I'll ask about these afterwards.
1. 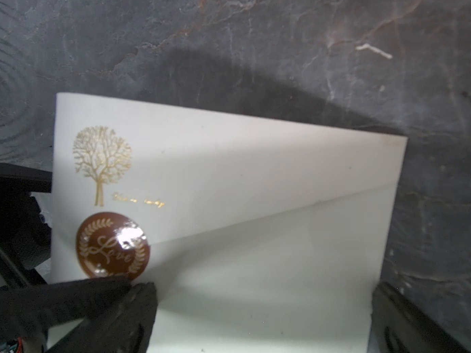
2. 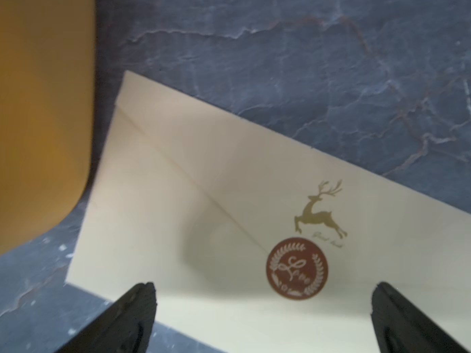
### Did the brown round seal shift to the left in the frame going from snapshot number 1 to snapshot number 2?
no

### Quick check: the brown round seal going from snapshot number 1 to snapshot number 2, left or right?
right

